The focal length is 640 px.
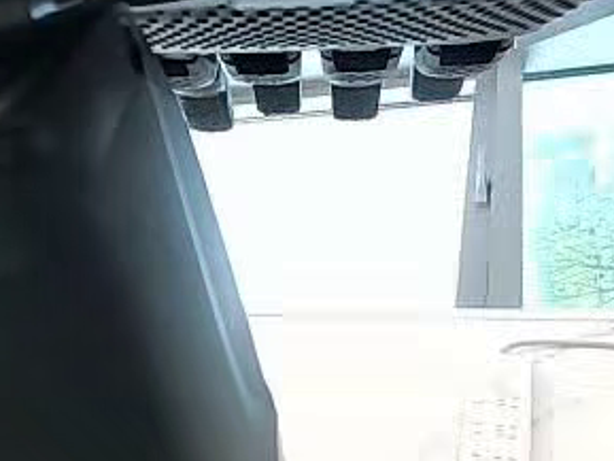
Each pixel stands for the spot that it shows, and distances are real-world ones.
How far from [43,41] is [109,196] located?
0.044 feet

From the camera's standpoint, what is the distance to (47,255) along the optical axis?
5.0cm

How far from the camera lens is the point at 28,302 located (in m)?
0.05

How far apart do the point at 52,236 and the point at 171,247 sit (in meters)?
0.01

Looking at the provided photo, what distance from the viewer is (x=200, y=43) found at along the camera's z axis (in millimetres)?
88

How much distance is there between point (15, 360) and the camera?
5.1 cm

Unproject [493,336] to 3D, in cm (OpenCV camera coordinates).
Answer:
(25.2, 14.5, 87.3)

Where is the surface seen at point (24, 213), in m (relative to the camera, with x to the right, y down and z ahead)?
(-0.021, -0.001, 0.048)

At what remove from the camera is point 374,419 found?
0.82m

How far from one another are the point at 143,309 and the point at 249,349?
0.02 meters

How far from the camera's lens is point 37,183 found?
0.05m

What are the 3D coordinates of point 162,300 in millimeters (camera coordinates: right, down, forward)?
(-13, 6, 58)

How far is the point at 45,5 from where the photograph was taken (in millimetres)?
52

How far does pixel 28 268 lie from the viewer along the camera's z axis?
0.05 metres

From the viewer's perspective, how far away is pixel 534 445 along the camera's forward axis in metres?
0.74
